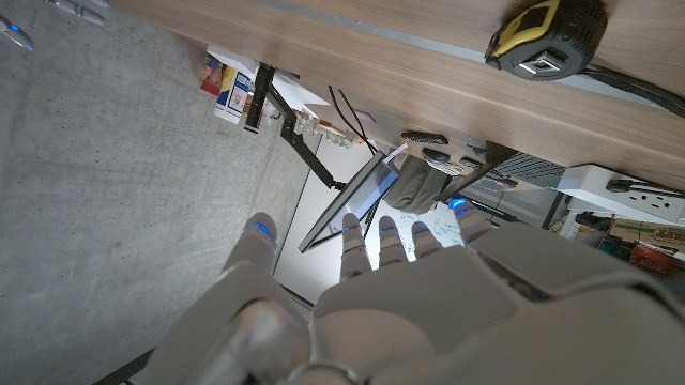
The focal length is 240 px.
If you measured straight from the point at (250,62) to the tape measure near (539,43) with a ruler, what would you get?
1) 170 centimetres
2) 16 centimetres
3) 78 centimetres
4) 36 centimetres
3) 78 centimetres
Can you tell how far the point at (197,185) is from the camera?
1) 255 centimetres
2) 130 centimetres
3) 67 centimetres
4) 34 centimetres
2) 130 centimetres
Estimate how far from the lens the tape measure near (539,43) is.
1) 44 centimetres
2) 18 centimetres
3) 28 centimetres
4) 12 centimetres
2) 18 centimetres
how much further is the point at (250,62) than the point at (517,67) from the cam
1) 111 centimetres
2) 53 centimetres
2) 53 centimetres
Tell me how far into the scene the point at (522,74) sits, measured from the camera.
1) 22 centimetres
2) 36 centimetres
1) 22 centimetres
